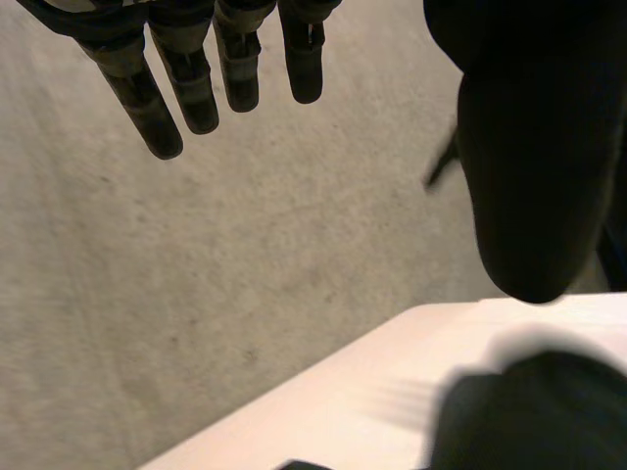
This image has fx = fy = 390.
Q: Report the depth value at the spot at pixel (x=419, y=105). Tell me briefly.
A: 42.8 inches from the camera.
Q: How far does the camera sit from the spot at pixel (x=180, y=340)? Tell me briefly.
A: 24.4 inches.
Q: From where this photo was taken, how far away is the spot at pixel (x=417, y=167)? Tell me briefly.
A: Somewhere near 40.7 inches.
